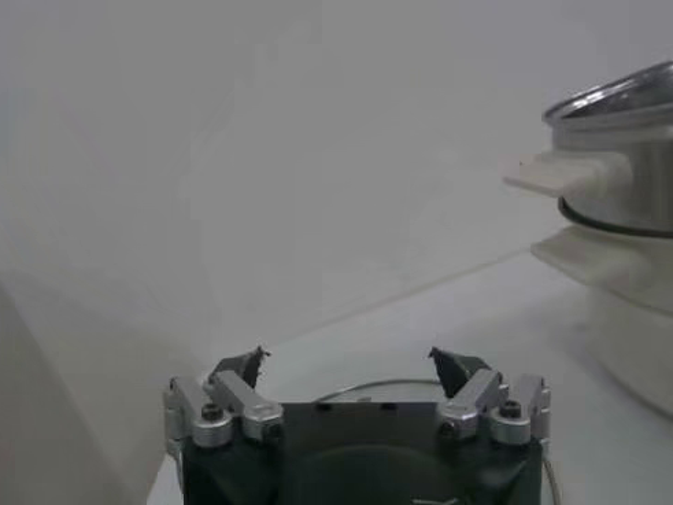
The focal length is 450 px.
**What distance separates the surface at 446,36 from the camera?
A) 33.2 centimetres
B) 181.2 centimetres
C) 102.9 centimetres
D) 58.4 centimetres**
D

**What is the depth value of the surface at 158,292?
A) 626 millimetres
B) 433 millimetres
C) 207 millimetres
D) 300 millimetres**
A

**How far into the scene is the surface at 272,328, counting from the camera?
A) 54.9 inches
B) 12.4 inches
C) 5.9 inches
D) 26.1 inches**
D

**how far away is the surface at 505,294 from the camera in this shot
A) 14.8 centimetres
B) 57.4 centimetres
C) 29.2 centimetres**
B

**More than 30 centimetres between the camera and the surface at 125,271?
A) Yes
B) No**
A

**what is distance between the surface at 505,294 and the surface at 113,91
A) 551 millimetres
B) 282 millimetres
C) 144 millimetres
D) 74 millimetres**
A

